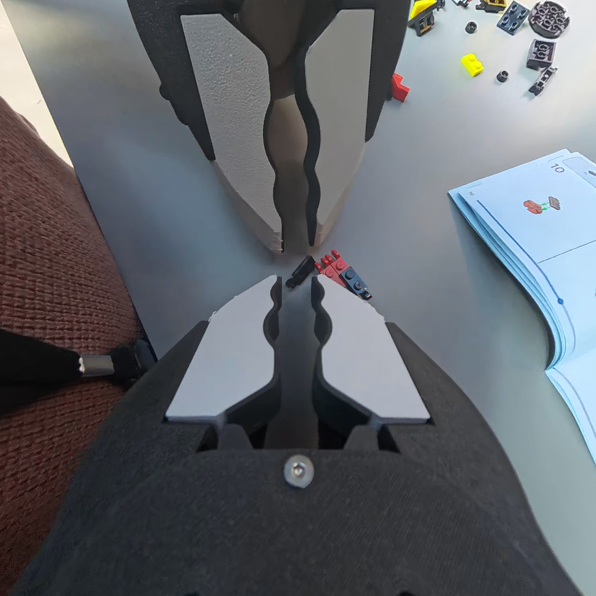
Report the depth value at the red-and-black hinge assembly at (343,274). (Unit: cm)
roughly 14.7 centimeters
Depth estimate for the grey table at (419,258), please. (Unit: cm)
roughly 16.0 centimeters
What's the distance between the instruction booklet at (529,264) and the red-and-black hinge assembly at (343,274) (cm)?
roughly 10.4 centimeters
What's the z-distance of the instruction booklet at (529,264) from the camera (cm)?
roughly 14.1 centimeters
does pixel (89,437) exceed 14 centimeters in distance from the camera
no
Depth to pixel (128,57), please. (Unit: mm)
roughly 172 millimeters
